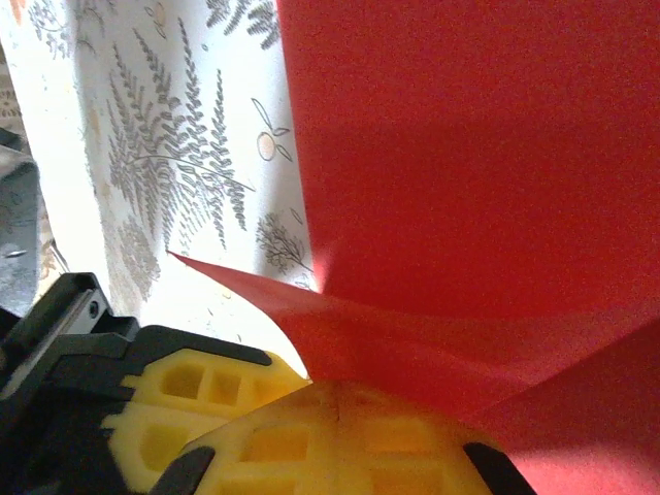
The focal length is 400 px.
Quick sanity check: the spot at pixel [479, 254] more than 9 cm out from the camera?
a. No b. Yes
a.

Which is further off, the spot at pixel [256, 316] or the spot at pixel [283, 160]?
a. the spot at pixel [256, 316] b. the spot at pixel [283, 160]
a.

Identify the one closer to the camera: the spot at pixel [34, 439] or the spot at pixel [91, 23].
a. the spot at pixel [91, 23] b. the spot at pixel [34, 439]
b.

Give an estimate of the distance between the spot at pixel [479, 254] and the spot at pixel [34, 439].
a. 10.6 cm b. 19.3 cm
a.

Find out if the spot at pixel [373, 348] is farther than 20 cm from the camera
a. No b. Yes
a.

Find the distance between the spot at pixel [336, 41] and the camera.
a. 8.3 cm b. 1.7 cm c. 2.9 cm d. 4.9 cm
a.

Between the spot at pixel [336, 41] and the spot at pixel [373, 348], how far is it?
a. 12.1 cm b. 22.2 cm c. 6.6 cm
c.

